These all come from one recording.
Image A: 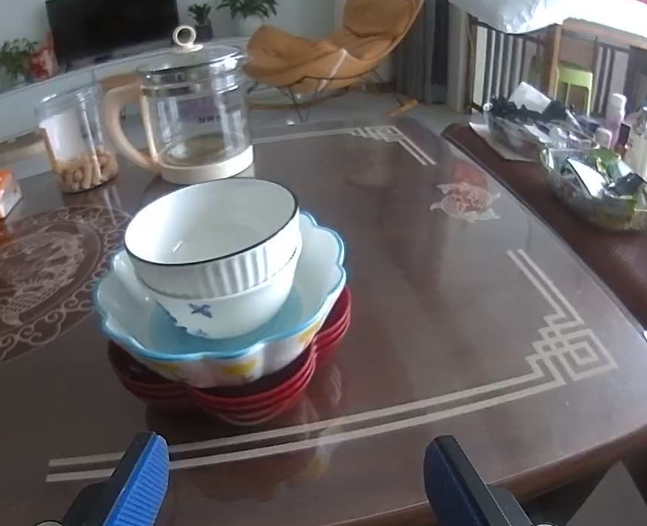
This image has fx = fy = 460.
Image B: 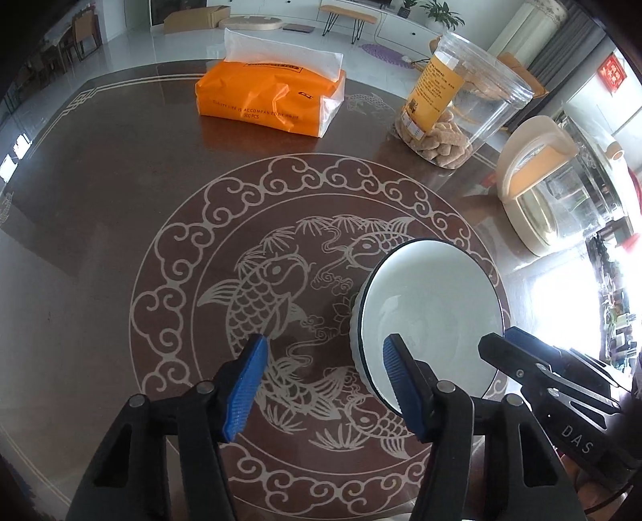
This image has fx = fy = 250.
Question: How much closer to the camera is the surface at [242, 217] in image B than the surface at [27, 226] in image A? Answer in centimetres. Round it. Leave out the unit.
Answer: 39

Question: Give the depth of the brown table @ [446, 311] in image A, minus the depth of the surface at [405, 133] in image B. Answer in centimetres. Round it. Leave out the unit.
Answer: 16

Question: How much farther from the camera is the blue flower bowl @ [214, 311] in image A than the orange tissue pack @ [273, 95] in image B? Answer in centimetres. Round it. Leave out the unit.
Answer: 8

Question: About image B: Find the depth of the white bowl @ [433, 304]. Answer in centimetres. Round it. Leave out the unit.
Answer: 16

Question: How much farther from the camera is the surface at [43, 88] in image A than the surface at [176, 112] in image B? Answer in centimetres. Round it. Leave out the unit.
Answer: 227

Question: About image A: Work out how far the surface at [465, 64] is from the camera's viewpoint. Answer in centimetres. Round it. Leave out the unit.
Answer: 232

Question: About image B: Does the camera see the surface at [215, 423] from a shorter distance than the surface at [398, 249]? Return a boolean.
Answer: True

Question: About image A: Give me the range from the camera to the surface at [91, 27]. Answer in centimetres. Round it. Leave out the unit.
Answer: 246

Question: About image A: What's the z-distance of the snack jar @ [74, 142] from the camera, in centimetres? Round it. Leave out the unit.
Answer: 61

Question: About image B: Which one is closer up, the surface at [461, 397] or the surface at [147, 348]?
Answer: surface at [461, 397]

